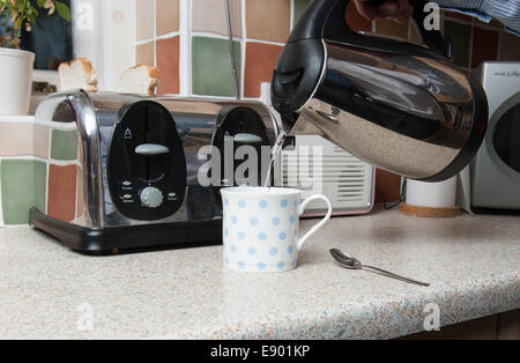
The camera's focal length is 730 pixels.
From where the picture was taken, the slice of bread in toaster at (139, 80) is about 120.2 centimeters away.
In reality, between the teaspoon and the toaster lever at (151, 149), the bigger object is the teaspoon.
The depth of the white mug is 87.5 centimeters.
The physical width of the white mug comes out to 11.2 centimeters.
